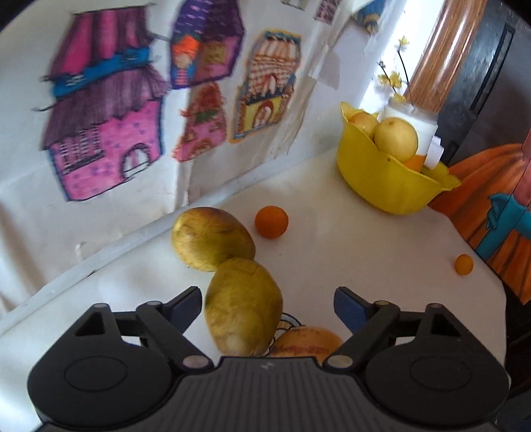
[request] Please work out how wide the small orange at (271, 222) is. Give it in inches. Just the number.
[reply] 1.3
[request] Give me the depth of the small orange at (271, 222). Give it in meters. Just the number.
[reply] 0.235
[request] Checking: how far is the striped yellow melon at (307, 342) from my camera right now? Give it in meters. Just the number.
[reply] 0.139
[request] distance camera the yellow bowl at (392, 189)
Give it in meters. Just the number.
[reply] 0.289
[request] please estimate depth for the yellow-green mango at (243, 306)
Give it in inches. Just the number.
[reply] 5.5
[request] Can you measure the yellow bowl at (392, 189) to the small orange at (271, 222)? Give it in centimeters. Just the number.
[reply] 17.2
